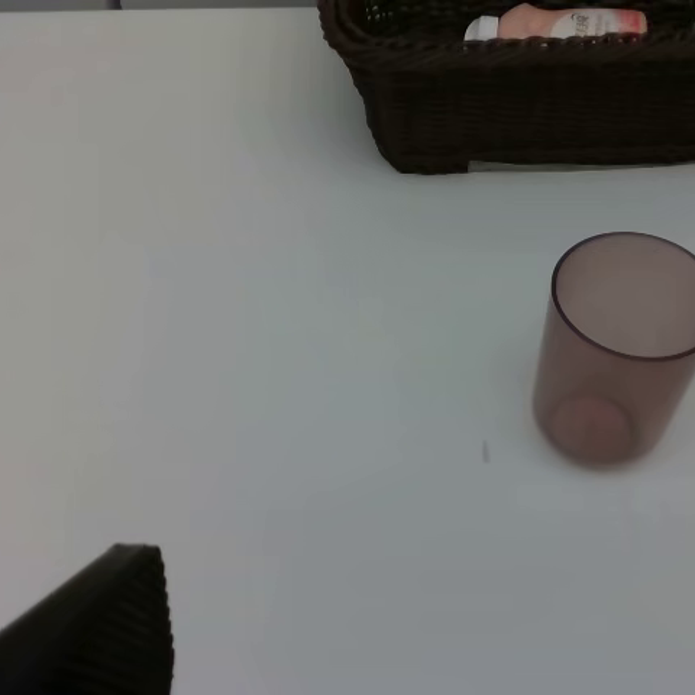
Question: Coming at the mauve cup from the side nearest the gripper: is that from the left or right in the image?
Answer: left

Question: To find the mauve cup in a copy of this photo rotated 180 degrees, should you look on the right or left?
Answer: left

